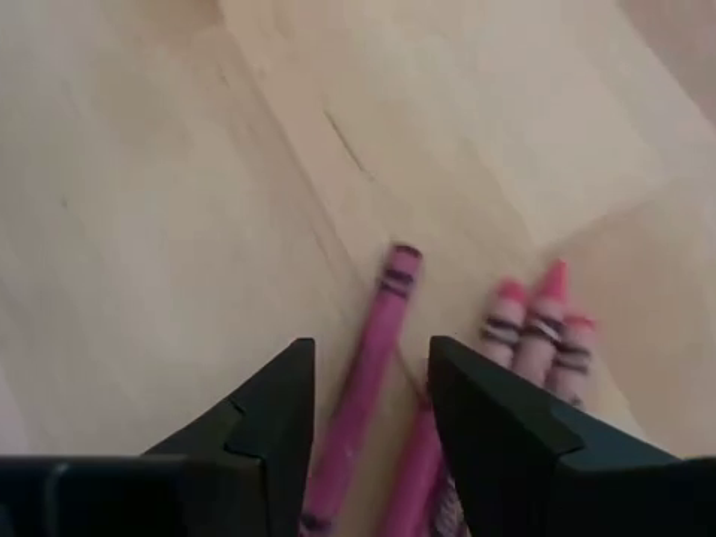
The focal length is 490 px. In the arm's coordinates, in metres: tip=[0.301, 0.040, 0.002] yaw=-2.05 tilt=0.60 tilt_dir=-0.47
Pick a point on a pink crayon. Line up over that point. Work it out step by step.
Pink crayon: pixel (330, 478)
Where the gripper would land: (374, 356)
Gap right in the picture ~ -0.011 m
Gap up in the picture ~ -0.028 m
Picture right, in the arm's axes = (cos(yaw), sin(yaw)) = (cos(-2.05), sin(-2.05)) = (-0.461, -0.887)
Picture up, in the arm's axes = (-sin(yaw), cos(yaw)) = (0.887, -0.461)
Move = gap right * picture right + gap up * picture up = -0.011 * (-0.461, -0.887) + (-0.028) * (0.887, -0.461) = (-0.020, 0.023) m
Goal = tip + move = (0.301, 0.040) + (-0.020, 0.023) = (0.281, 0.063) m
Distance to move = sqrt((-0.020)**2 + 0.023**2) = 0.030 m
Lined up before moving (within 0.02 m)? 0.030 >= 0.02, so no
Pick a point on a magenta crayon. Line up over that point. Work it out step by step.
Magenta crayon: pixel (410, 501)
Where the gripper would land: (374, 356)
Gap right in the picture ~ 0.007 m
Gap up in the picture ~ -0.033 m
Picture right, in the arm's axes = (cos(yaw), sin(yaw)) = (cos(-2.05), sin(-2.05)) = (-0.461, -0.887)
Picture up, in the arm's axes = (-sin(yaw), cos(yaw)) = (0.887, -0.461)
Move = gap right * picture right + gap up * picture up = 0.007 * (-0.461, -0.887) + (-0.033) * (0.887, -0.461) = (-0.032, 0.009) m
Goal = tip + move = (0.301, 0.040) + (-0.032, 0.009) = (0.269, 0.049) m
Distance to move = sqrt((-0.032)**2 + 0.009**2) = 0.033 m
Lined up before moving (within 0.02 m)? 0.033 >= 0.02, so no
